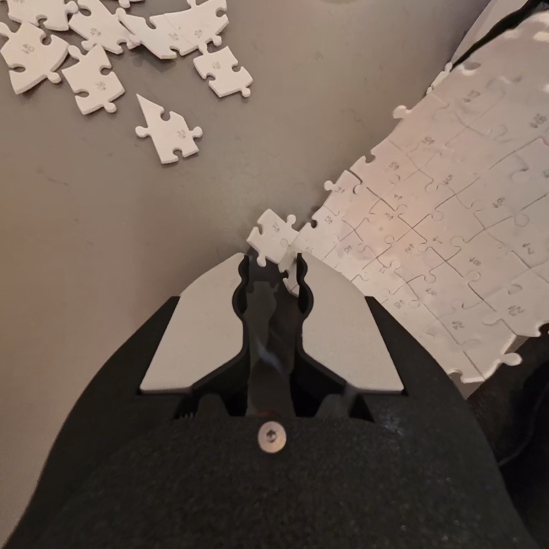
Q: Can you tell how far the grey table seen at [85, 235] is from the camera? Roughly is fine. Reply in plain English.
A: The camera sees the grey table seen at [85, 235] at a depth of 5 in.
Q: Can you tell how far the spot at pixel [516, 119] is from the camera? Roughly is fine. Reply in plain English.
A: The camera sees the spot at pixel [516, 119] at a depth of 3 in.
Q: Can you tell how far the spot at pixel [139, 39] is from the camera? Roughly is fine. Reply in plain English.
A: The camera sees the spot at pixel [139, 39] at a depth of 5 in.
